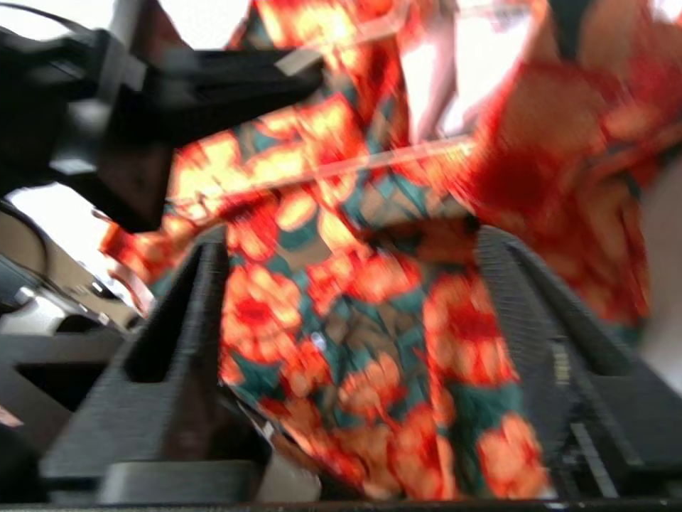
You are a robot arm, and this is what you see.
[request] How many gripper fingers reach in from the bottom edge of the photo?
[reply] Two
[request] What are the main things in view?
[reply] Floral fabric, black gripper fingers, another black mechanical part
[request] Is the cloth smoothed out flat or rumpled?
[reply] Rumpled
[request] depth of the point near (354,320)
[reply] roughly 43.5 cm
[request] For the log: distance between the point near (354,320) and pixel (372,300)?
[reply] roughly 2.6 cm
